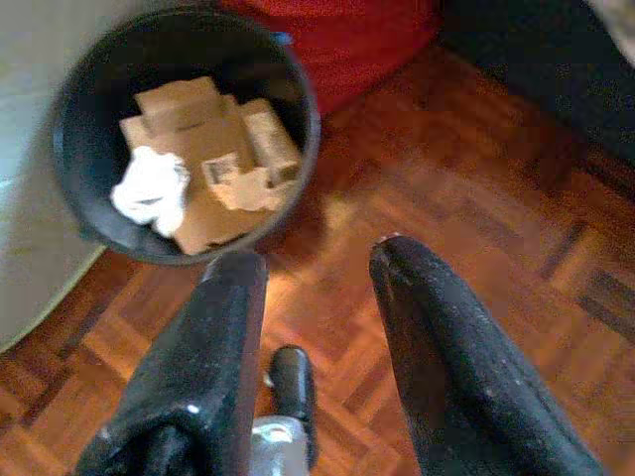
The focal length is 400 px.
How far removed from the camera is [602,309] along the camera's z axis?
2.179ft

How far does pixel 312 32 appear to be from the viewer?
537 mm

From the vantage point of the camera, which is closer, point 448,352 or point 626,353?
point 448,352

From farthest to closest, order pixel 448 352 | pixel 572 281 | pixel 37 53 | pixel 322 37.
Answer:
pixel 572 281
pixel 322 37
pixel 37 53
pixel 448 352

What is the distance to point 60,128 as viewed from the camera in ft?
1.491

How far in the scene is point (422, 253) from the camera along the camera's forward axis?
8.4 cm

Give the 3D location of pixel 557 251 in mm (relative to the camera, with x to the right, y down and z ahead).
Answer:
(409, 26, 675)

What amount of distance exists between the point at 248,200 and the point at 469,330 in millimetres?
485

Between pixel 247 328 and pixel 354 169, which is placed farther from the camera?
pixel 354 169

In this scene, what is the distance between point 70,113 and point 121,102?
0.246 feet

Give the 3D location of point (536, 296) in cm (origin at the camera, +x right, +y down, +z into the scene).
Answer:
(37.2, 10.1, 67.3)

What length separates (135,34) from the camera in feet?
1.557

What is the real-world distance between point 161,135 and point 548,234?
0.632 m

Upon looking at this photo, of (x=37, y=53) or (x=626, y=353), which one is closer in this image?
(x=37, y=53)

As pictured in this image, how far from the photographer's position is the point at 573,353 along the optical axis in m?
0.661

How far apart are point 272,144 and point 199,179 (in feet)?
0.358

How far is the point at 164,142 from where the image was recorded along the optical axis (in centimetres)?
53.5

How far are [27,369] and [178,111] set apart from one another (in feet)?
1.853

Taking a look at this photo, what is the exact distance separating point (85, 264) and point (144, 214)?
0.301m

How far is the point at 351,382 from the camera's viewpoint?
0.676 metres

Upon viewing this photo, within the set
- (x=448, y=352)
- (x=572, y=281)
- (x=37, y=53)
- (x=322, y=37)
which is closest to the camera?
(x=448, y=352)

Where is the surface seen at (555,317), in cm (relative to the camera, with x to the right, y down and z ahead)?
(40.2, 13.7, 66.8)

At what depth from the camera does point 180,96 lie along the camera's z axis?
20.64 inches
